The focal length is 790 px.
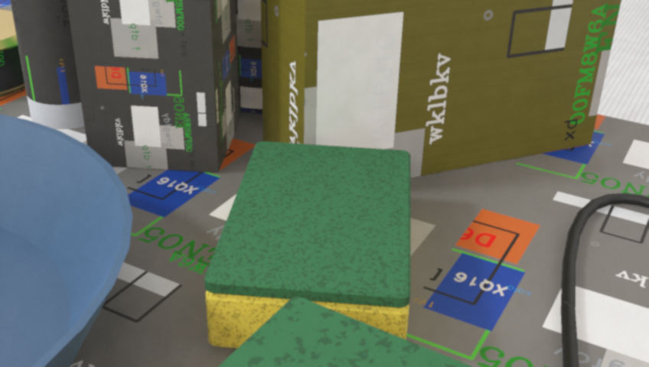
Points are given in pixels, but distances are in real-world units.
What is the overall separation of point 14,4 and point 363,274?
259 mm

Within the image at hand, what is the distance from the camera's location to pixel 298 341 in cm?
23.5

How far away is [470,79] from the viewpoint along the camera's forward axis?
39.0 cm

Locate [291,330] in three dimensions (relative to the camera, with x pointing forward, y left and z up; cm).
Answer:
(23.9, 1.0, -4.5)

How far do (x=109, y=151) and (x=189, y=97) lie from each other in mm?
55

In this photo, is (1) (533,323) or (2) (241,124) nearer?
(1) (533,323)

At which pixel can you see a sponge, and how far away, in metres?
(314, 239), 0.298 metres

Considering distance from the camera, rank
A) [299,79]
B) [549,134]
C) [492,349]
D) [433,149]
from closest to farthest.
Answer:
[492,349] → [299,79] → [433,149] → [549,134]

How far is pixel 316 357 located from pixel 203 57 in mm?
191

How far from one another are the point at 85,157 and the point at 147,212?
5.3 centimetres

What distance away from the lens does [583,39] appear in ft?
1.333

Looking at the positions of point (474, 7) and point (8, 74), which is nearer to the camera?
point (474, 7)

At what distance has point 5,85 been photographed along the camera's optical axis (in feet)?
1.571

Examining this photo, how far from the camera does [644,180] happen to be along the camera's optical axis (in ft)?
1.347

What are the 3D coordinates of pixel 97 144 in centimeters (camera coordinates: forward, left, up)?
(40.3, 11.6, 2.0)

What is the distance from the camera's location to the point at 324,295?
0.893 feet

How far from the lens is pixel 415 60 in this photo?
37.2cm

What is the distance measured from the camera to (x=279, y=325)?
24.1 cm
